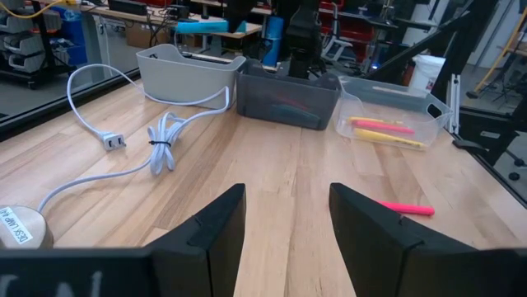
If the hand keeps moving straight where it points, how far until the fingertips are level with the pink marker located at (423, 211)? 19.3 centimetres
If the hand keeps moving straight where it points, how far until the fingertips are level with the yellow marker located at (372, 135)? 38.7 centimetres
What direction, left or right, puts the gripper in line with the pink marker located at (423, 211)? Right
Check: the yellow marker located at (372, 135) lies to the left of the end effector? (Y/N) N
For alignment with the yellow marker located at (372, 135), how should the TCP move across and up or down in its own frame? 19.1 centimetres right, 8.9 centimetres down
